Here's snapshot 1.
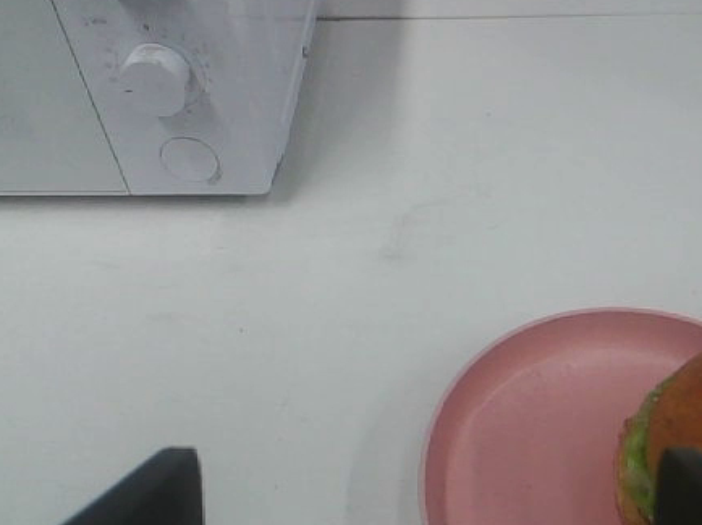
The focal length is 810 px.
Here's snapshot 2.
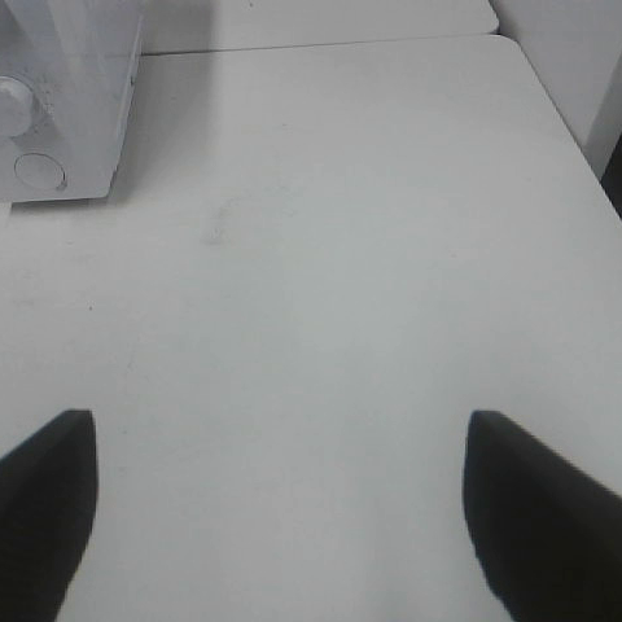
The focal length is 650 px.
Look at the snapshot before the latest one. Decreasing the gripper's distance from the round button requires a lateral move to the left.
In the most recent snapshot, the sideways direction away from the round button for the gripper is right.
